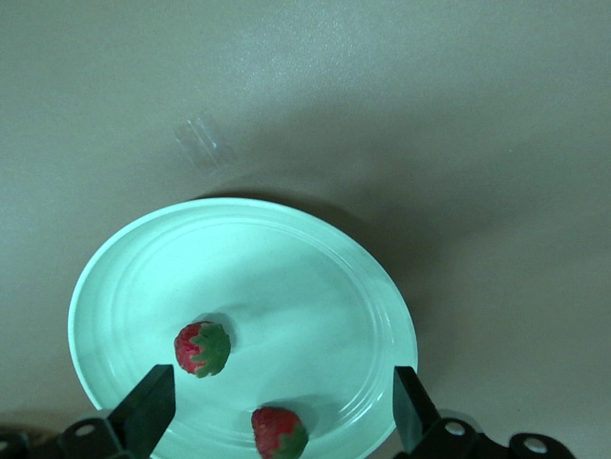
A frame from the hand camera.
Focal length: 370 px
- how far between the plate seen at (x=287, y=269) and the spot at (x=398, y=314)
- 0.064 meters
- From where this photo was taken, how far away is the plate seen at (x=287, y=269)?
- 0.207 meters
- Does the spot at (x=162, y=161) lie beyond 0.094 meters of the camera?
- yep
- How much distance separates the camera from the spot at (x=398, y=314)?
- 0.196 meters
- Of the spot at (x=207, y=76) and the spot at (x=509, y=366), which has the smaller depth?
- the spot at (x=207, y=76)
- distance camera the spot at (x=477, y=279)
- 0.210 meters
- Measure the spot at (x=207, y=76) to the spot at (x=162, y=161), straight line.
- 0.050 meters
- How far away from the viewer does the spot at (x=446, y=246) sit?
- 0.204 meters
